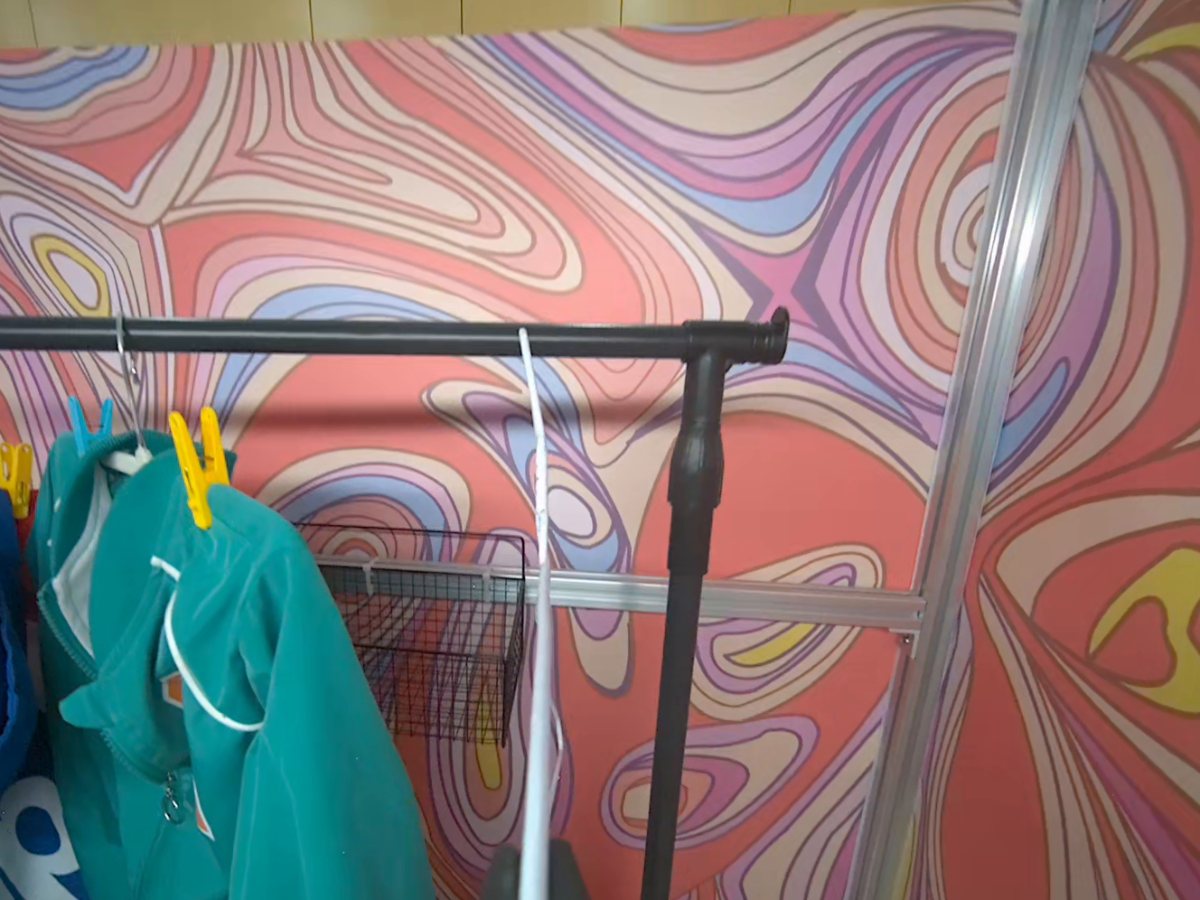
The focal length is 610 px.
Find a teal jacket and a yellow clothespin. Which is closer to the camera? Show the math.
Teal jacket: pixel (152, 590), depth: about 34.1 cm
Yellow clothespin: pixel (13, 454), depth: about 48.6 cm
Comparison: 34.1 < 48.6
Closer: teal jacket
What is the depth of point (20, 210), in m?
0.640
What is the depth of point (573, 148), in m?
0.578
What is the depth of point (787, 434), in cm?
61.9
